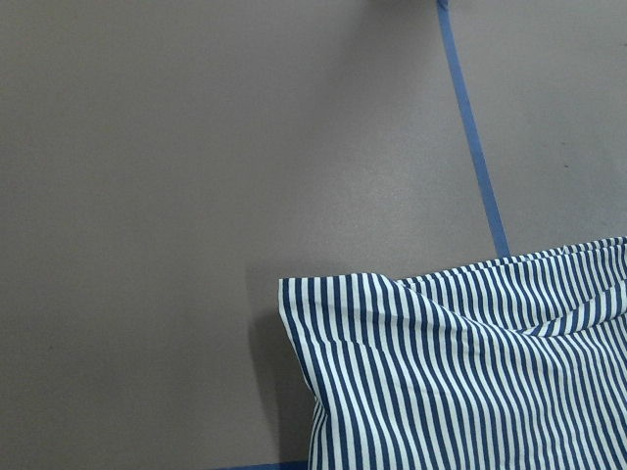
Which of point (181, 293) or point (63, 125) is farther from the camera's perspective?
point (63, 125)

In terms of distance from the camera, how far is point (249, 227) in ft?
0.88

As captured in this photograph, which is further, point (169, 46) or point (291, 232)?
point (169, 46)

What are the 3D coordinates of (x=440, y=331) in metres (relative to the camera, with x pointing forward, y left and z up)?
(0.254, -0.071, -0.052)

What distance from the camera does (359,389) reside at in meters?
0.23

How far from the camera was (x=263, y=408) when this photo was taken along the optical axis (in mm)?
232

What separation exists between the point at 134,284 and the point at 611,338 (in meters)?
0.29

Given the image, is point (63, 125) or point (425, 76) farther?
point (425, 76)

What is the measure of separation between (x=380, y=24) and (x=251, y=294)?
0.24 metres

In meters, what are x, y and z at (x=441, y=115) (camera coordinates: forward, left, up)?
(0.337, -0.094, 0.091)

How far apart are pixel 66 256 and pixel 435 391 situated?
0.21 meters

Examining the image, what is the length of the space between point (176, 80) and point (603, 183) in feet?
1.04

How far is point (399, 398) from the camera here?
0.24 m

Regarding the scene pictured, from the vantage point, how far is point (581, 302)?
0.956 ft

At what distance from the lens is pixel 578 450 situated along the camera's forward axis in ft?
0.81

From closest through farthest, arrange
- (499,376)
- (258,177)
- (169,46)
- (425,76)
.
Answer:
1. (499,376)
2. (258,177)
3. (169,46)
4. (425,76)

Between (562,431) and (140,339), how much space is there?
9.25 inches

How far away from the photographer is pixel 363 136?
0.31 m

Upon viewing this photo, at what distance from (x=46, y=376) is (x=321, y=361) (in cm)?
13.3

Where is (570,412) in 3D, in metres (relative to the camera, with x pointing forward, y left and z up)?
(0.258, -0.146, -0.099)

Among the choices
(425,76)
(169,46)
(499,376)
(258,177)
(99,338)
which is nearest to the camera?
(99,338)

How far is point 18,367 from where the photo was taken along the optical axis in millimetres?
217

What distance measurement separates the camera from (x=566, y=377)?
0.859ft
